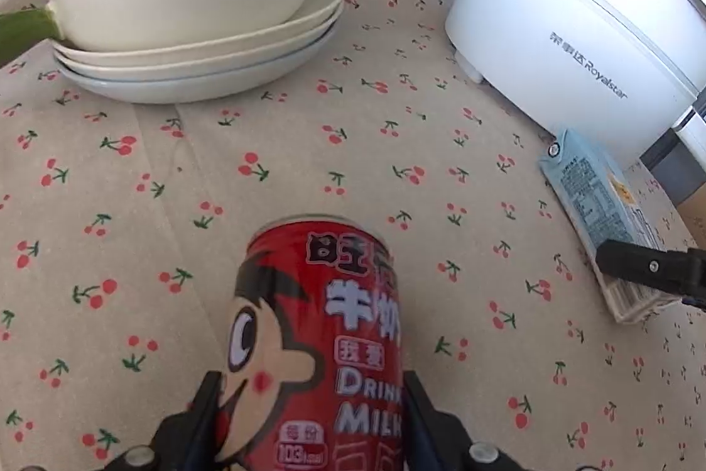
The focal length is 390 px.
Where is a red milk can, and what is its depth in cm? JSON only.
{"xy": [313, 385], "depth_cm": 8.2}
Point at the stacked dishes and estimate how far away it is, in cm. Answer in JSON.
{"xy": [199, 53], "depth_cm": 13.5}
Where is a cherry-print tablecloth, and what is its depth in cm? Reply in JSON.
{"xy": [73, 241], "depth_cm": 13.5}
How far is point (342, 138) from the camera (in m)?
0.180
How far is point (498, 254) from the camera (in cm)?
16.9
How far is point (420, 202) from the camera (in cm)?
17.3
